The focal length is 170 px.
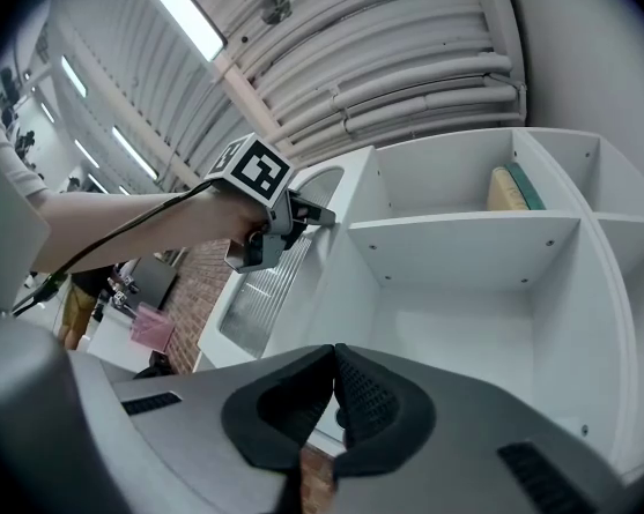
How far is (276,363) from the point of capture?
0.268 ft

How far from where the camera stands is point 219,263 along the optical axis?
1497 millimetres

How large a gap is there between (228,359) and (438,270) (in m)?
0.477

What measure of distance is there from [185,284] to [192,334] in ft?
3.167

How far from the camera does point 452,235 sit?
0.236 m

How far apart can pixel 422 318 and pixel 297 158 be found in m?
1.499

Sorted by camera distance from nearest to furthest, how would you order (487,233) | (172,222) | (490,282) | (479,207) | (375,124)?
(172,222) → (487,233) → (490,282) → (479,207) → (375,124)

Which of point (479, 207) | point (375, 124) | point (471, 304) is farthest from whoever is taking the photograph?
point (375, 124)

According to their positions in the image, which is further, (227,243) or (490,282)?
(227,243)

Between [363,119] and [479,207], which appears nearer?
[479,207]

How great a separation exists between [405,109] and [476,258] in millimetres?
1003

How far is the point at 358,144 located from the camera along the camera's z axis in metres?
1.085

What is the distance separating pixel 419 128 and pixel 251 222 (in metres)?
1.172

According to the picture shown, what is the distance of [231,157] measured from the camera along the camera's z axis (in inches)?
6.46

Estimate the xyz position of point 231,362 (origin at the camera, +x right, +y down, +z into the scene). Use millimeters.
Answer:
(-183, 211, 302)

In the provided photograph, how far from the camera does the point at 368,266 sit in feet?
1.374

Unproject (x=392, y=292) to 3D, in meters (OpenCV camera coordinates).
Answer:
(0.196, 0.101, 0.459)

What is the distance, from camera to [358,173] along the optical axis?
41.3 centimetres

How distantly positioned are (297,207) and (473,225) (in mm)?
263

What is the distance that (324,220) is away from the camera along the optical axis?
287mm

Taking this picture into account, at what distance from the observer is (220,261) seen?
1509 mm

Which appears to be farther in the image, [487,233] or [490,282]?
[490,282]

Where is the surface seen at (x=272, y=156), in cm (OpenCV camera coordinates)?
(-5.9, -11.7, 18.3)
